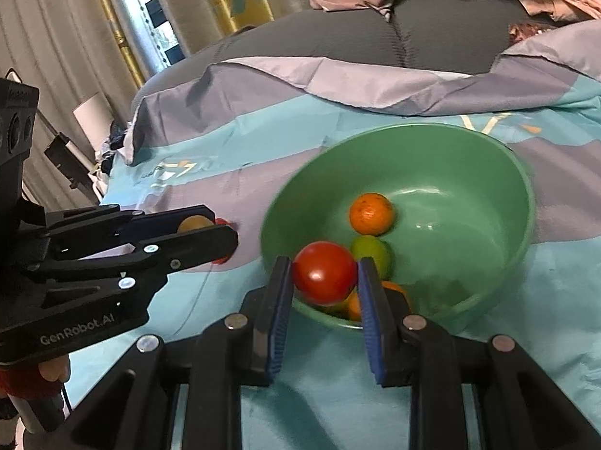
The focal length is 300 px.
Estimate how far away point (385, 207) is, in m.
0.265
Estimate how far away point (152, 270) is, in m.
0.105
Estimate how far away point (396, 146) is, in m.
0.283
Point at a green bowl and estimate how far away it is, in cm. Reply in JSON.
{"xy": [461, 195], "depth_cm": 26.1}
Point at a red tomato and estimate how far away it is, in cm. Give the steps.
Location: (324, 267)
Edge pixels: (303, 248), (347, 295)
Span in the image = √((347 − 303)² + (295 − 248)²) = 64 px
Actual span ≈ 2.6 cm
Distance from the camera = focal length × actual span / span in the image = 300 × 2.6 / 64 = 12.2 cm
